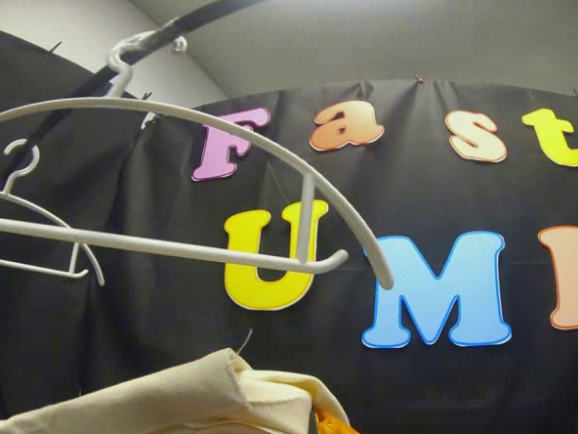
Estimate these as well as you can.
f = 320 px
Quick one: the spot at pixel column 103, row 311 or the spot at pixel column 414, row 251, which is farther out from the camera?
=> the spot at pixel column 103, row 311
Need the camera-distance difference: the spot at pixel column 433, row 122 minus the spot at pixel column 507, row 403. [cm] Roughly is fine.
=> 41 centimeters
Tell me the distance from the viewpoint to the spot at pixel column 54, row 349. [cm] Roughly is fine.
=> 71 centimeters
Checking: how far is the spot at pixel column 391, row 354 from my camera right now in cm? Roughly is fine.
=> 62 centimeters
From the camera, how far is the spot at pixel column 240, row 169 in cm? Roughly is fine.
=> 100 centimeters
